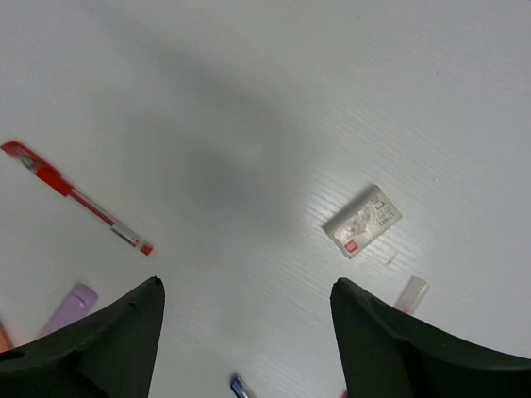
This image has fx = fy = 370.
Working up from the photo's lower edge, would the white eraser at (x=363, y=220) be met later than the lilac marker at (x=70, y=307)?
yes

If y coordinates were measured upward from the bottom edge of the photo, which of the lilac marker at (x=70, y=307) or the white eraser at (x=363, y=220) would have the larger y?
the white eraser

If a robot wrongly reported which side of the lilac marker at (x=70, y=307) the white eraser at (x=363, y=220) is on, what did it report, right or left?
left

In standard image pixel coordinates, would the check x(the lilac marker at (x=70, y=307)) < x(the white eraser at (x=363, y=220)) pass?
yes

